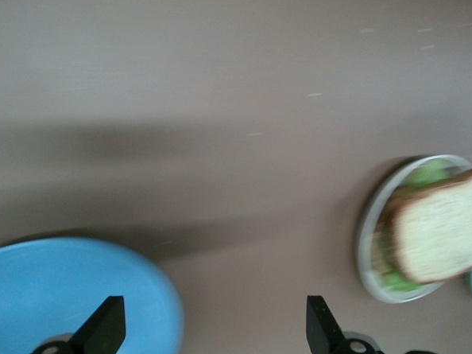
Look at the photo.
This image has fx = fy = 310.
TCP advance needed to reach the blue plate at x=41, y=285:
8.5 centimetres
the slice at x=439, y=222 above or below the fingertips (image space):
above
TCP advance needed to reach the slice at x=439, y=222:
19.0 centimetres
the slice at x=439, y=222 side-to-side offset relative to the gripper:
24.4 centimetres to the right
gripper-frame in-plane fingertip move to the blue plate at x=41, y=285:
15.0 centimetres to the left, then 2.8 centimetres down
